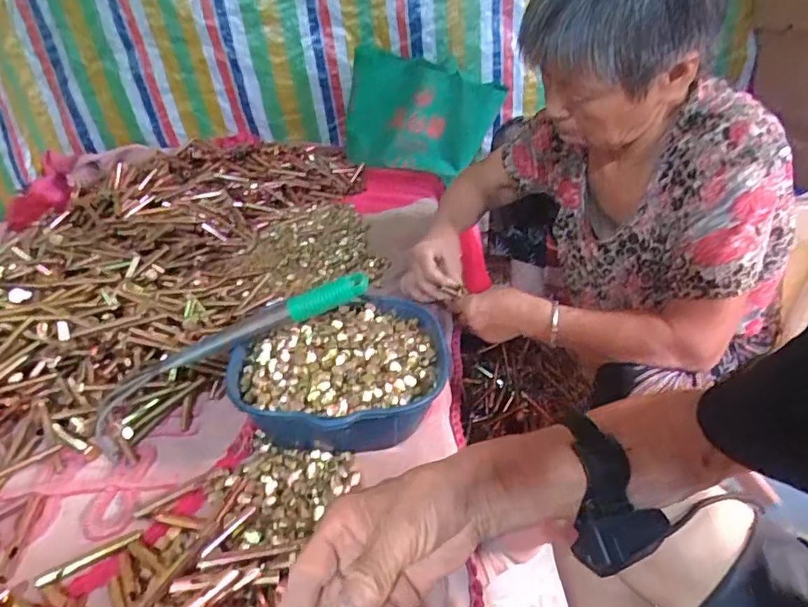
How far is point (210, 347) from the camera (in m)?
0.571
